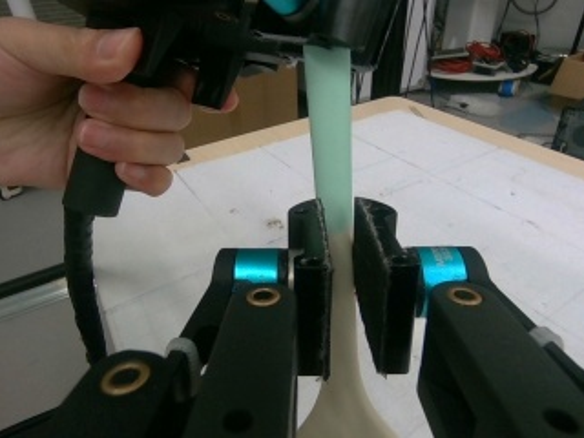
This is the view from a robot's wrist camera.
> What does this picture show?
A black gripper has its jaws on either side of a long green and cream object, while a person's hand holds a black device above a white table.
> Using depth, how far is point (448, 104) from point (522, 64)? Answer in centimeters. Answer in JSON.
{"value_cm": 76.3}
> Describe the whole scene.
In the foreground, a black gripper with shiny blue parts has its jaws around an upright object that is pale green at the top and cream lower down. A hand on the left grips a black handle with a cable, part of a device at the top of the view. Behind them is a white table with a light wooden edge, with cables and other equipment in the background.
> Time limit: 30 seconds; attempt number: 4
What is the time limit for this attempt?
The time limit is 30 seconds.
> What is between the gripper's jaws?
A long green and cream object
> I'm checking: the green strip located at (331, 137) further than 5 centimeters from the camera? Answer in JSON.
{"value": true}
